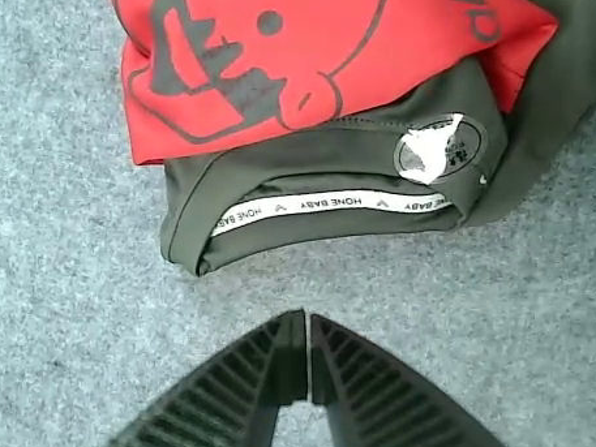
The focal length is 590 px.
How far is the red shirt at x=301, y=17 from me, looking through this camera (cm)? 21.8 centimetres
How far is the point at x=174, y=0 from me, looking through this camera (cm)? 23.2 centimetres
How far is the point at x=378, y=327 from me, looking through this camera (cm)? 27.5 centimetres
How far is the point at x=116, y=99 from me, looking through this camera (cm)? 31.0 centimetres
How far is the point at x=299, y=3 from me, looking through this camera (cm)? 21.7 centimetres
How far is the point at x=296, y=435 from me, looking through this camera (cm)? 28.9 centimetres
